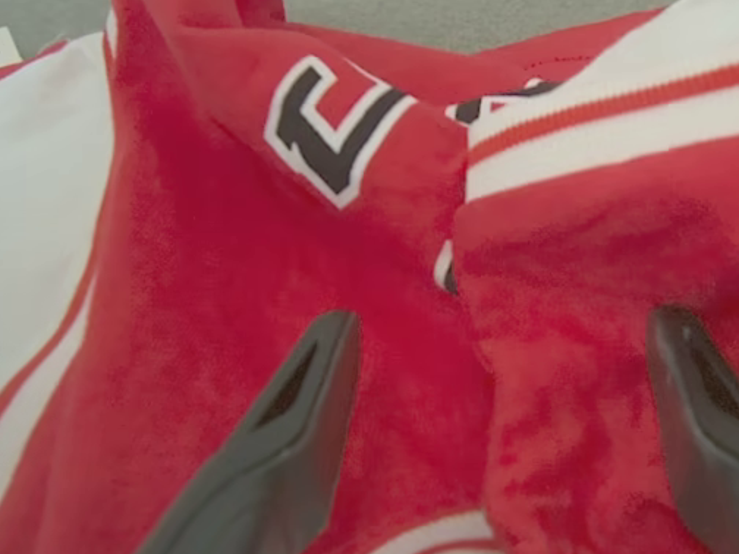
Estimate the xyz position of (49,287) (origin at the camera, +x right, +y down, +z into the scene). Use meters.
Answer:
(-0.065, 0.003, 0.165)

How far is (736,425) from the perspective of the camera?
78mm

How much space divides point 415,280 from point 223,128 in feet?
0.157

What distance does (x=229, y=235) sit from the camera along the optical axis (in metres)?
0.142

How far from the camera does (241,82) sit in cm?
13.8

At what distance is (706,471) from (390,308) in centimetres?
6.6

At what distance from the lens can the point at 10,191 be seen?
192mm

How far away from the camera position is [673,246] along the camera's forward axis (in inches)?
3.98

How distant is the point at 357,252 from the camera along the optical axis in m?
0.135

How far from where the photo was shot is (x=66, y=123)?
0.206 metres

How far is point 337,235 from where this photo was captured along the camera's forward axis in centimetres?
13.6

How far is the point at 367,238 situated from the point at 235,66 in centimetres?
4.0

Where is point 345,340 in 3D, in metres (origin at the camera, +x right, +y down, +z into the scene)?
(-0.003, 0.009, 0.105)

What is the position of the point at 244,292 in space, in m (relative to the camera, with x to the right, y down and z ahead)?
(-0.022, 0.003, 0.136)

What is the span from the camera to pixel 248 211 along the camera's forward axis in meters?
0.144
